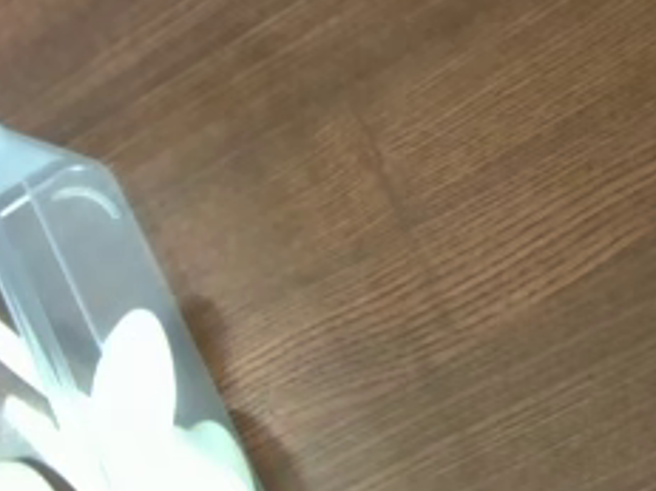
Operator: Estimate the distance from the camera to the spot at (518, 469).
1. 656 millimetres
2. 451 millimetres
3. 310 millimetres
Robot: 3
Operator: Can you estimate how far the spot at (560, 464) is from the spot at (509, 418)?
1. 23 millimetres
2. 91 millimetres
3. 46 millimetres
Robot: 1
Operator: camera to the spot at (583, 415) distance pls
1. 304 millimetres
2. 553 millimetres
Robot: 1
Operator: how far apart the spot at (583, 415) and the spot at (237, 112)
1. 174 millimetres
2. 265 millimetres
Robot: 1
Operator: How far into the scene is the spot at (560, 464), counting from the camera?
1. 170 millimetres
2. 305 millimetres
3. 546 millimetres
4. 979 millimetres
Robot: 2
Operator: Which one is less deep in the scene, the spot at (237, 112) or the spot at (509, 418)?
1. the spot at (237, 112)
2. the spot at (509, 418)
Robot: 2
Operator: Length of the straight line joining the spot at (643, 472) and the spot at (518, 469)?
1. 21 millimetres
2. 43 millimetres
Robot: 2
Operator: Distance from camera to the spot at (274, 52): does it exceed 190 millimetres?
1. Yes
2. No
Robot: 1
